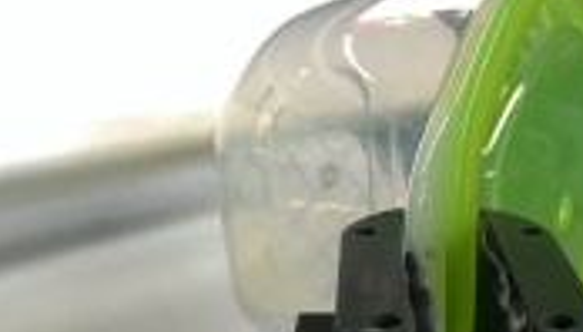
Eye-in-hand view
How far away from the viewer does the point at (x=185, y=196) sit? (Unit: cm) The point at (x=185, y=196) sits about 46.2 cm away.
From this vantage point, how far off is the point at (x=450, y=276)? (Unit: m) Depth: 0.104 m.
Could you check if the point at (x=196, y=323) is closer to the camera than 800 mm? Yes.
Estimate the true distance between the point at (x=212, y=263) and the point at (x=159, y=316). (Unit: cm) About 5.6 cm apart.
